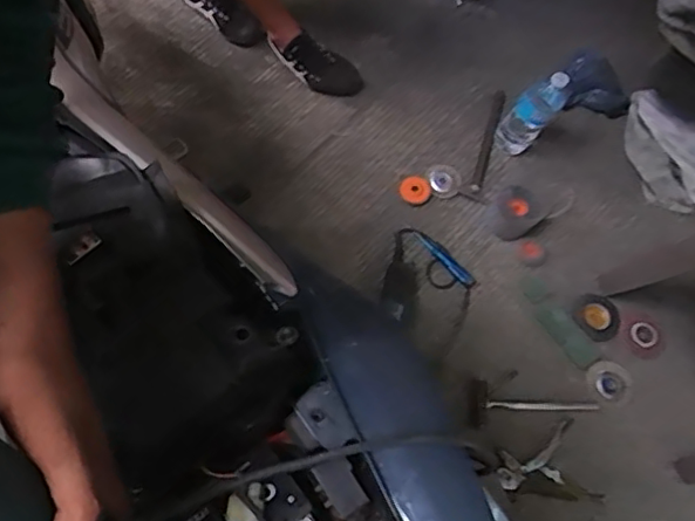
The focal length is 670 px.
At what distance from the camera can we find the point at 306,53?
1587 mm

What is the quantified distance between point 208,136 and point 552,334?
2.917ft

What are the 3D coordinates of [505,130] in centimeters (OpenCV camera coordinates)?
(35.3, -29.9, 158.5)

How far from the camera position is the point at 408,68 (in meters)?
1.63

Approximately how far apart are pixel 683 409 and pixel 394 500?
117.8cm

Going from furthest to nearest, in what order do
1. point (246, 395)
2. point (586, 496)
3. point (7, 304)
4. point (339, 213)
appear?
1. point (339, 213)
2. point (586, 496)
3. point (246, 395)
4. point (7, 304)

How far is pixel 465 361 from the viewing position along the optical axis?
1435 millimetres

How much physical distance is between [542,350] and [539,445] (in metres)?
0.20

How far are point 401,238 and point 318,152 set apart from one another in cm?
28.2

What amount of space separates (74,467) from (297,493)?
0.26 m

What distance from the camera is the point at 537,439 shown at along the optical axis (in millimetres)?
1396

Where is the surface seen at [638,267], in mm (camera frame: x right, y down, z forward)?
(609, 12, 1540)

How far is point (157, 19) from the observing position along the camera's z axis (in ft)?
5.33

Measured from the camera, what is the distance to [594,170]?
1691mm

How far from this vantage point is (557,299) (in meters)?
1.51

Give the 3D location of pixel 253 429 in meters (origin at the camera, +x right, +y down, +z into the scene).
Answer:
(-0.084, 0.148, 0.586)

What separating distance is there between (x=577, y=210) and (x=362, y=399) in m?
1.32

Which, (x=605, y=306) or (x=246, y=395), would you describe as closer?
(x=246, y=395)

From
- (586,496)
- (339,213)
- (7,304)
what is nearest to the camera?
(7,304)

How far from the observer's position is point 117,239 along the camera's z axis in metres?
0.65

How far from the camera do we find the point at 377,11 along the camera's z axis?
1.75 meters

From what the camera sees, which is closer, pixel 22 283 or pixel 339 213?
pixel 22 283

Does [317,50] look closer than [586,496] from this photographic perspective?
No
